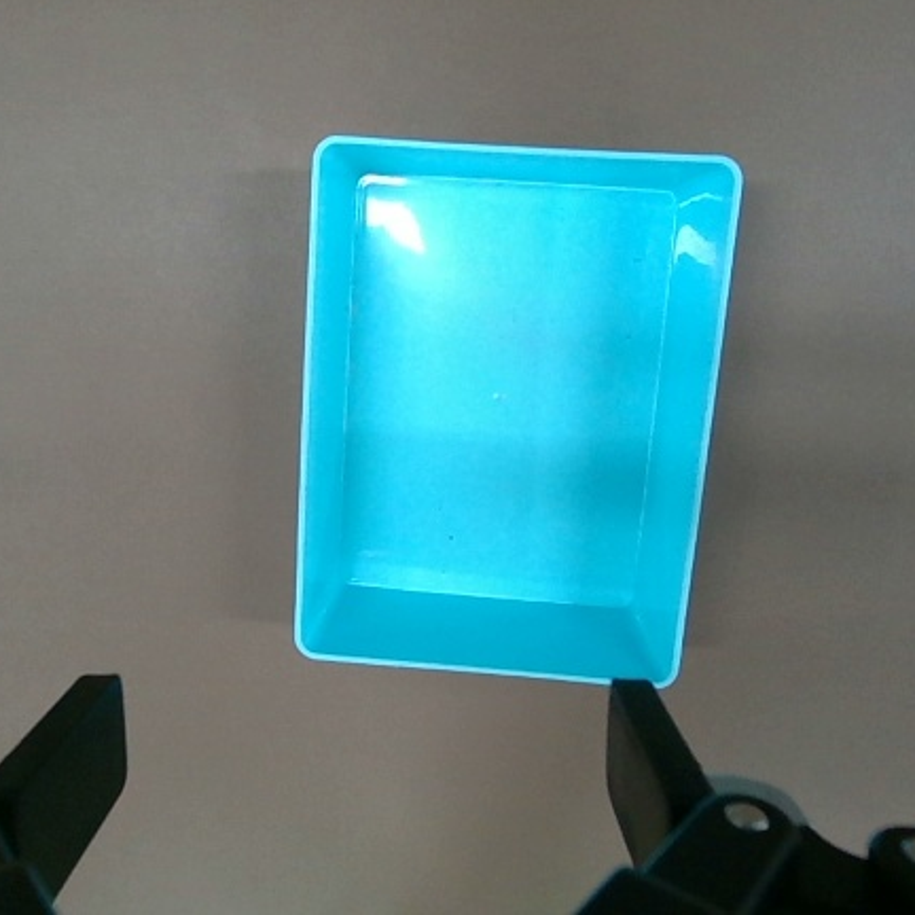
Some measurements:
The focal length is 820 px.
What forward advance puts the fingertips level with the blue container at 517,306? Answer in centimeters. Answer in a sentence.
In the pointing direction, the distance still to close between the jaws and the blue container at 517,306 is 41.9 cm.
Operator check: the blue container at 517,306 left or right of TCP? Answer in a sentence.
Relative to the gripper, the blue container at 517,306 is on the right.
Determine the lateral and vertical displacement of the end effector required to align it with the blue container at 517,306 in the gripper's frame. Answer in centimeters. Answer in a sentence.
To center the blue container at 517,306 on the tool axis, the gripper moves 7.9 cm to the right and 10.2 cm up.
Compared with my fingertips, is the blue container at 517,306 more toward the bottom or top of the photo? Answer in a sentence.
The blue container at 517,306 is nearer the top of the photo than the fingertips.
